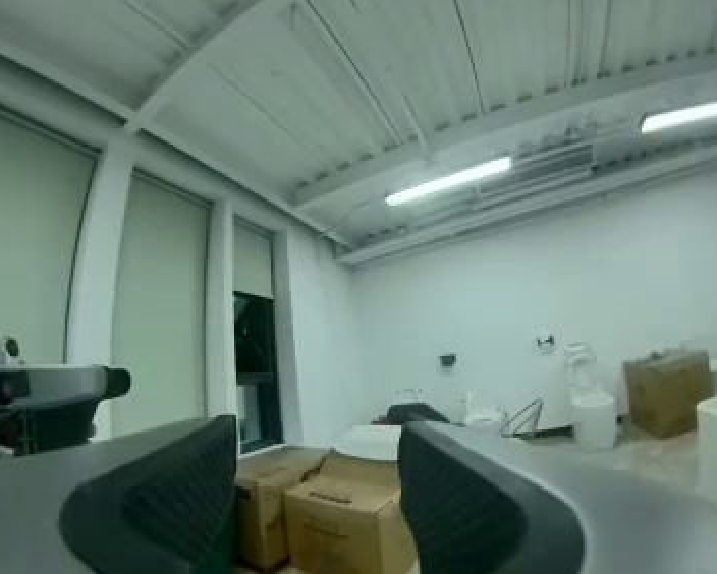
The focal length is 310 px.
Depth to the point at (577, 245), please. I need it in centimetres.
328.3
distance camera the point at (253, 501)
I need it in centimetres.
135.4
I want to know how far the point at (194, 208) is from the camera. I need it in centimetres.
232.5
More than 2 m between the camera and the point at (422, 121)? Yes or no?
Yes.
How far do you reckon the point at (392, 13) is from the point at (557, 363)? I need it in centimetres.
368.4
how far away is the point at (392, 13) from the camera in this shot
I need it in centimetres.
140.8
